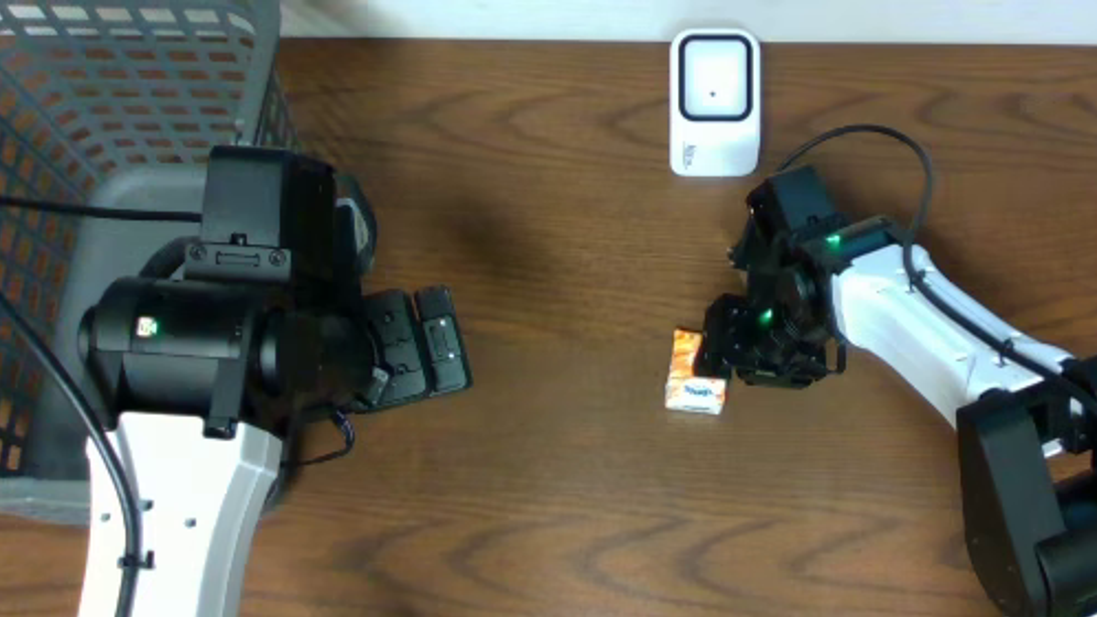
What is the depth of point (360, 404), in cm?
59.6
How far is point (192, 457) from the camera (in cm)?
40.5
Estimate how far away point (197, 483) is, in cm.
40.3
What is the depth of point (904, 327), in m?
0.60
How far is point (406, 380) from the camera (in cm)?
59.3
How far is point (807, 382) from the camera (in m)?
0.88
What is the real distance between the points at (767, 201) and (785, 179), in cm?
2.7
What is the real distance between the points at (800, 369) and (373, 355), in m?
0.40
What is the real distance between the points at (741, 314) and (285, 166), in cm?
44.5
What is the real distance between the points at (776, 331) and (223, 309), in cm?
47.7
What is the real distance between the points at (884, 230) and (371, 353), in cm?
35.0
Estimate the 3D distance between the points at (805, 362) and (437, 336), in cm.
35.9
